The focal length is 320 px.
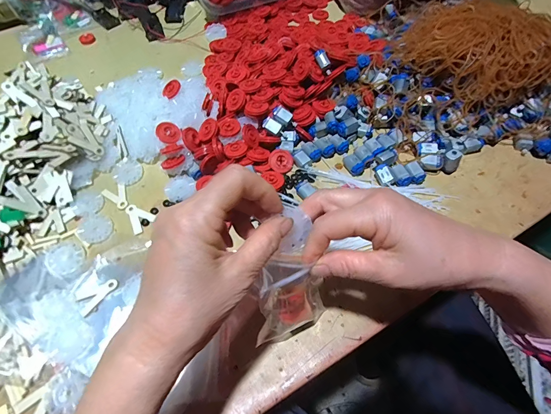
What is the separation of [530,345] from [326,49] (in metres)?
0.432

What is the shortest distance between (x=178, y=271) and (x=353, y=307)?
8.56 inches

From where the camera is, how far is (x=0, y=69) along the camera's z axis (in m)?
0.576

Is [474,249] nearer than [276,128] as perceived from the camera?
Yes

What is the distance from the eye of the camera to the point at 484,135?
17.10 inches

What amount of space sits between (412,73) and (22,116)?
52.9cm

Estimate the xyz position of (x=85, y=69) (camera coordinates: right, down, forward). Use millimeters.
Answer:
(-333, -241, 558)

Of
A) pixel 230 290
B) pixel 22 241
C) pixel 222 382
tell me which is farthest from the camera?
pixel 22 241

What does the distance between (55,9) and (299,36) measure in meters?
0.502

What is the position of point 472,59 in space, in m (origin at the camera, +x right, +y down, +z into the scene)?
(0.248, -0.185, 0.401)

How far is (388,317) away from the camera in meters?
0.323

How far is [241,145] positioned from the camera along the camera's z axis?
0.430 m

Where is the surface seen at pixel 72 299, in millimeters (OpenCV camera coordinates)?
(-219, 99, 343)

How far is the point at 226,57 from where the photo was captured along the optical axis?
1.793 feet

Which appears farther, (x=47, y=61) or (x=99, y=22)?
(x=99, y=22)

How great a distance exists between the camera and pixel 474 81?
411mm

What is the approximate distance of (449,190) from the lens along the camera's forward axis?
1.335 feet

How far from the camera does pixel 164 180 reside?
1.420 ft

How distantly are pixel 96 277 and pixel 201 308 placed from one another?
0.243 meters

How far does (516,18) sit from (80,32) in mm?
714

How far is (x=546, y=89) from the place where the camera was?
17.15 inches

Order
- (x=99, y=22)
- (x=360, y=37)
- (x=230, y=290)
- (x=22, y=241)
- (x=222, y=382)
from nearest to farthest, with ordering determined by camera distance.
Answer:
1. (x=230, y=290)
2. (x=222, y=382)
3. (x=22, y=241)
4. (x=360, y=37)
5. (x=99, y=22)

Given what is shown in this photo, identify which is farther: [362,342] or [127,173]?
[127,173]
